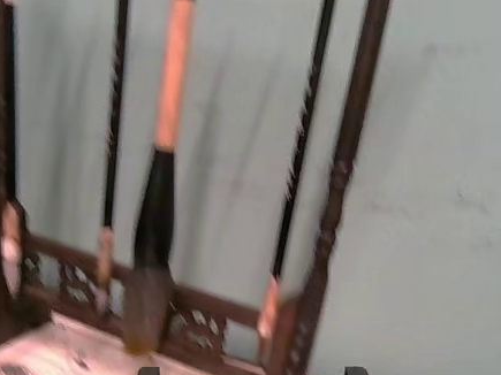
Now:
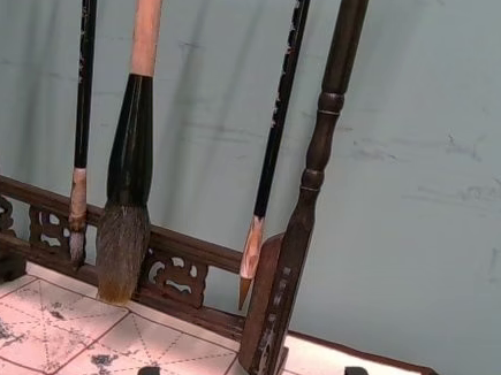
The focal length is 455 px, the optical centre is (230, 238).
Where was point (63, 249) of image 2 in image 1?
[90, 302]
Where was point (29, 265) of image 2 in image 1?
[56, 314]
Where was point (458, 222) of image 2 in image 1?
[471, 273]
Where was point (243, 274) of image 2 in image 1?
[261, 330]
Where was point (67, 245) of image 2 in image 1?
[93, 299]
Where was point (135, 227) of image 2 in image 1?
[158, 285]
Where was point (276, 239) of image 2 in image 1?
[292, 299]
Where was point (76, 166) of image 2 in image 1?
[103, 227]
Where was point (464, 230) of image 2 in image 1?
[477, 281]
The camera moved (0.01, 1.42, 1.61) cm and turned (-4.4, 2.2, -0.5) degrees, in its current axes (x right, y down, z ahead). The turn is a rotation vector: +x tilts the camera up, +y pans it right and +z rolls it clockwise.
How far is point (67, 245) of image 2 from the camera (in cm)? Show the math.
In image 1: (93, 299)
Lens distortion: small
Without the rotation = (93, 299) rotated by (4.4, -2.2, 0.5) degrees = (74, 263)
Shift in y = 263 - 245 = 18 px
Pixels from centre = 263 - 238 = 25 px
Depth = (focal length × move down - pixels from centre × move ahead) / shift = (455 × 1.42 - 25 × 1.61) / 18 = (646.1 - 40.25) / 18 = 605.85 / 18 = 33.7 cm
